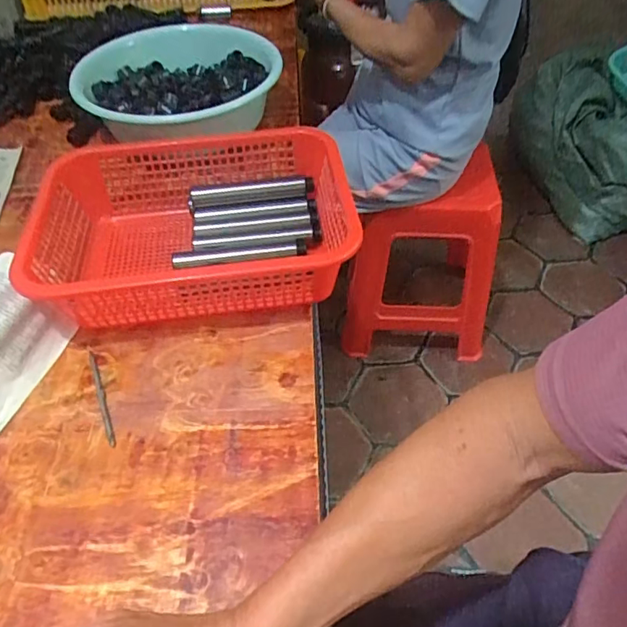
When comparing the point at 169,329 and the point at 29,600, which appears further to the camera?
the point at 169,329

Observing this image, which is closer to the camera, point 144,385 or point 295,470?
point 295,470

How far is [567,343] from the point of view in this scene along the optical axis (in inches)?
13.08

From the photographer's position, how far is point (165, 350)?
1.755 feet

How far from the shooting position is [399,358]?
1.310 m

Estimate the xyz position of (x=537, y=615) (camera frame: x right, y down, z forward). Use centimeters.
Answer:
(20.4, 27.4, 47.3)

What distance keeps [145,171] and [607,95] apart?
1.610m

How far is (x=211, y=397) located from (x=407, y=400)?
0.808 meters

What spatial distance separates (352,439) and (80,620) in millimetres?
823

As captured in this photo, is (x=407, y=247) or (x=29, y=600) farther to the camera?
(x=407, y=247)

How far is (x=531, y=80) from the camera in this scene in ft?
5.590

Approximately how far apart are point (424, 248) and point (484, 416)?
1.085 meters

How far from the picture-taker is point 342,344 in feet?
4.313

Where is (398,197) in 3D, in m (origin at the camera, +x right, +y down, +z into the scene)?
(0.161, -0.220, 0.986)

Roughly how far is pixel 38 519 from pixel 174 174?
1.365ft

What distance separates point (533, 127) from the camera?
1796 millimetres

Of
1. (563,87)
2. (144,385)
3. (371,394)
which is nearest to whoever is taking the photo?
(144,385)

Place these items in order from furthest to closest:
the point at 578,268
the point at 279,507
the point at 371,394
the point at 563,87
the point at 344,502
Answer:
the point at 563,87
the point at 578,268
the point at 371,394
the point at 279,507
the point at 344,502

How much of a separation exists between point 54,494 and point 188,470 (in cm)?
11.1

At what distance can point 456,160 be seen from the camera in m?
0.967

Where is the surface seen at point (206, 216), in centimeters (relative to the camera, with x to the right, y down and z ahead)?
(-13.0, -11.9, 63.4)

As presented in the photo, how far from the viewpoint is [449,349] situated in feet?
4.264

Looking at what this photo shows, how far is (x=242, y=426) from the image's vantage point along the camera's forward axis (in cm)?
47.5
